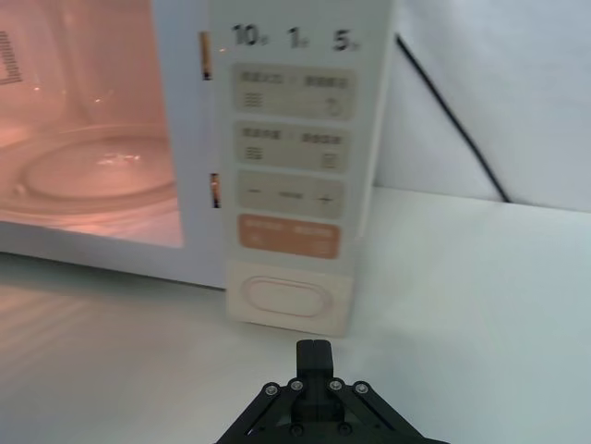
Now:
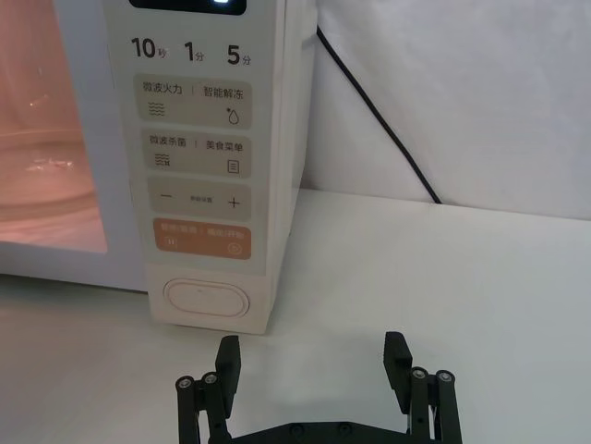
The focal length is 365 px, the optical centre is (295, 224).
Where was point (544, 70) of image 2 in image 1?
out of view
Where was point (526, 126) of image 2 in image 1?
out of view
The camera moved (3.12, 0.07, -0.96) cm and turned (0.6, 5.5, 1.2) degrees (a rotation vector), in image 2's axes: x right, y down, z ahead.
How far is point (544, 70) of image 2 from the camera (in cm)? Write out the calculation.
In image 1: out of view, so can't triangulate
Depth ≈ 39.7 cm
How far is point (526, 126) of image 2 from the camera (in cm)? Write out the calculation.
In image 1: out of view, so can't triangulate
Depth ≈ 43.1 cm
